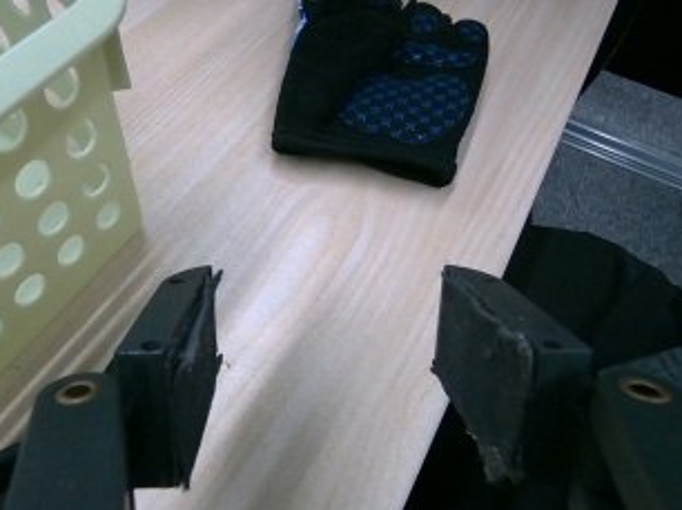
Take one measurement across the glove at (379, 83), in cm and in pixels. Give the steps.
Physical size ≈ 7.6 cm
Edge pixels: (288, 64), (473, 104)
Size in pixels = sqrt((473 - 288)^2 + (104 - 64)^2) = 189 px
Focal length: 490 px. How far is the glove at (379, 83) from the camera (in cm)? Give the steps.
Distance = focal length * physical size / size in pixels = 490 * 7.6 / 189 = 19.7 cm
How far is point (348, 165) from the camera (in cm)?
18.7
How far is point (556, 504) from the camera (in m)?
0.220
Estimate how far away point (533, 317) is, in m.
0.078
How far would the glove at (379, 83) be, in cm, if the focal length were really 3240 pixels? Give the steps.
Distance = focal length * physical size / size in pixels = 3240 * 7.6 / 189 = 130.3 cm
